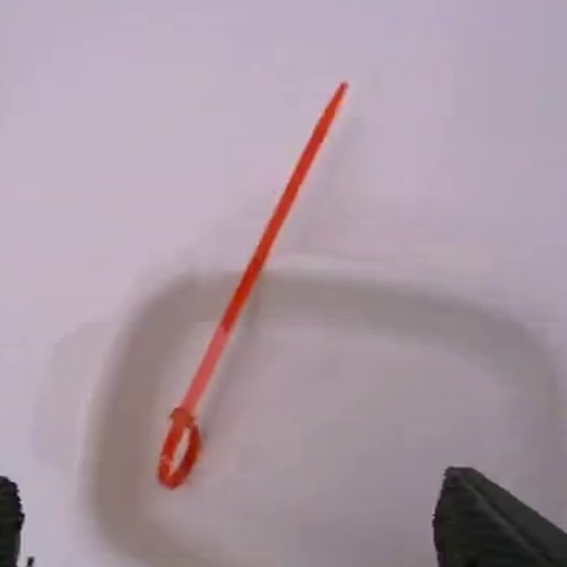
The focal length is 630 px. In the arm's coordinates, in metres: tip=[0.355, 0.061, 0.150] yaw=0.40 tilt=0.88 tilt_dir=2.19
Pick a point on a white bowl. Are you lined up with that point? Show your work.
White bowl: pixel (481, 351)
Going straight down, the gripper lands at: (345, 530)
Gap right in the image: about 0.062 m
Gap up in the image: about 0.069 m
Image right, in the arm's axes = (cos(yaw), sin(yaw)) = (cos(0.40), sin(0.40)) = (0.921, 0.389)
Image up, in the arm's axes = (-sin(yaw), cos(yaw)) = (-0.389, 0.921)
Move = gap right * image right + gap up * image up = 0.062 * (0.921, 0.389) + 0.069 * (-0.389, 0.921) = (0.030, 0.088) m
Target = tip + move = (0.355, 0.061) + (0.030, 0.088) = (0.385, 0.149) m
Distance to move = sqrt(0.030^2 + 0.088^2) = 0.093 m
Lined up (within 0.02 m)? 0.093 >= 0.02, so no
